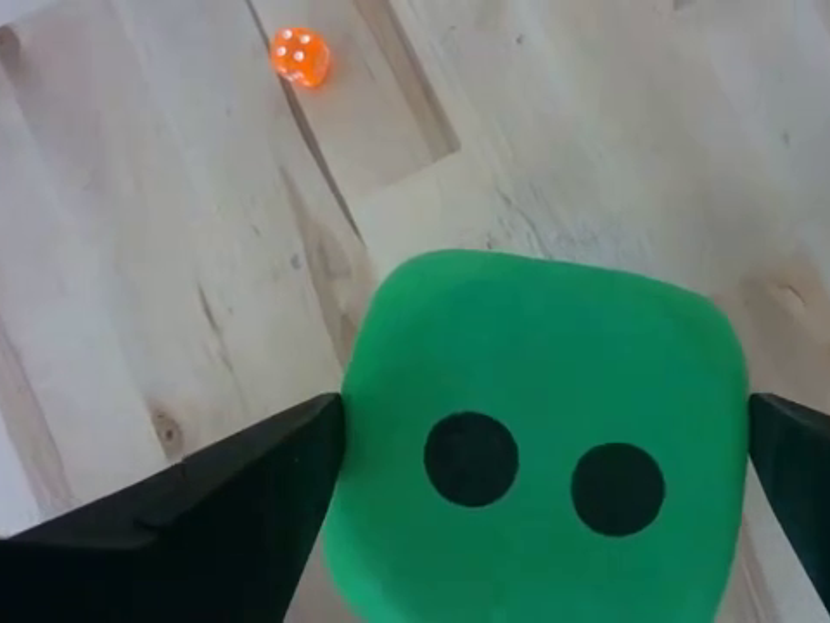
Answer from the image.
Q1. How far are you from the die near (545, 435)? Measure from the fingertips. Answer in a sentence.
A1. Distance from the claw tips to the die near (545, 435) is estimated at 0.7 centimetres.

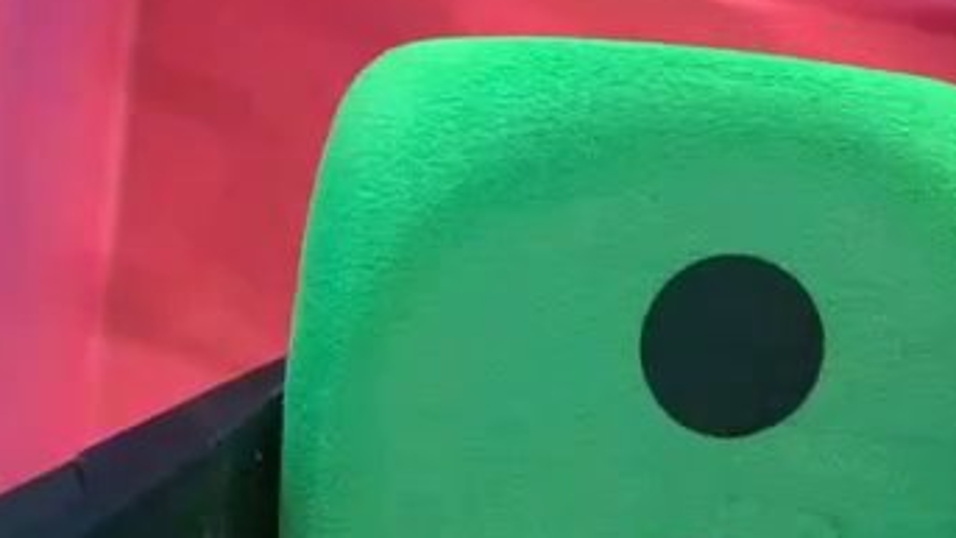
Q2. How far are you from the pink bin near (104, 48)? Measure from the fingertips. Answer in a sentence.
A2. Distance from the claw tips to the pink bin near (104, 48) is estimated at 14.8 centimetres.

